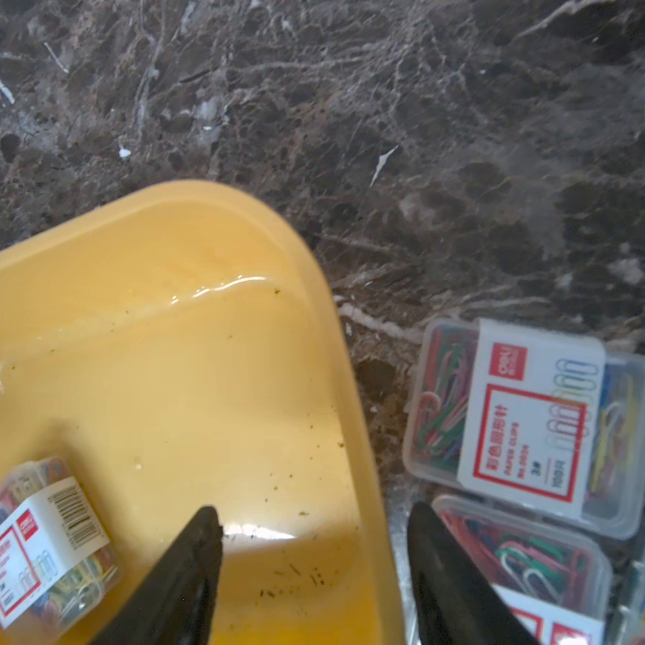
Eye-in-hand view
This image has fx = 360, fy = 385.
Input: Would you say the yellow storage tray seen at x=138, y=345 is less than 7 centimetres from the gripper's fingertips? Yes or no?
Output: no
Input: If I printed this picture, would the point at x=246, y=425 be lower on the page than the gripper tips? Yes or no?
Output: no
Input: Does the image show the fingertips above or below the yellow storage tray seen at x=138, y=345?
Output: below
